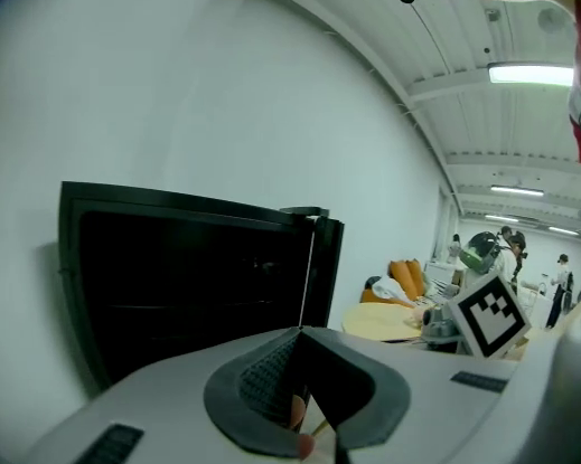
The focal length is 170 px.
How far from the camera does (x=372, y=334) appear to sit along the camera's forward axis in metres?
0.473

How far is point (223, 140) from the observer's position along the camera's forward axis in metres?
0.696

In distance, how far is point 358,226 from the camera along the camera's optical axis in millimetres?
1270

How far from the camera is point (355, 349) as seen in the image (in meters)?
0.069

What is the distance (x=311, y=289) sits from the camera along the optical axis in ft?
0.870

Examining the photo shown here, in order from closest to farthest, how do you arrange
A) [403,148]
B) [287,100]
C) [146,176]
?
[146,176] → [287,100] → [403,148]

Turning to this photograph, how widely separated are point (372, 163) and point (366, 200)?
32.6 centimetres

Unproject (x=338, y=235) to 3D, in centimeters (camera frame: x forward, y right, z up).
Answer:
(26.0, 7.6, -0.5)

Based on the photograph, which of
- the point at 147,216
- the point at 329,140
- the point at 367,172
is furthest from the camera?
the point at 367,172

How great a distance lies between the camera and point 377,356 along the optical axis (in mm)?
61

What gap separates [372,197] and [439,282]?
6.289ft

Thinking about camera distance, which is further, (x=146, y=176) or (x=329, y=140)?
(x=329, y=140)

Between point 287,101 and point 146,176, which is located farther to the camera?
point 287,101

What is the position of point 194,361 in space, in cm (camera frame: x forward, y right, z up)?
(5.9, -4.5, -5.8)

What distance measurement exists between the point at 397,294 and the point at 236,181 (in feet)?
5.145

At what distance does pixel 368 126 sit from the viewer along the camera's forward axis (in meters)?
1.226

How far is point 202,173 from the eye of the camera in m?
0.669

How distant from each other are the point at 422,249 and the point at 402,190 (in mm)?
1335

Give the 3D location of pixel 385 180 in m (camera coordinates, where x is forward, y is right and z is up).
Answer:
(1.422, 0.880, 0.493)

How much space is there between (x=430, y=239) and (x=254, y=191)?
3.180 meters

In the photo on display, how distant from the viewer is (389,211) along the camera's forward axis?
4.959ft

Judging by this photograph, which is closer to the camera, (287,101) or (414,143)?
(287,101)

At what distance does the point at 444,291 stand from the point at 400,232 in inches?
47.60
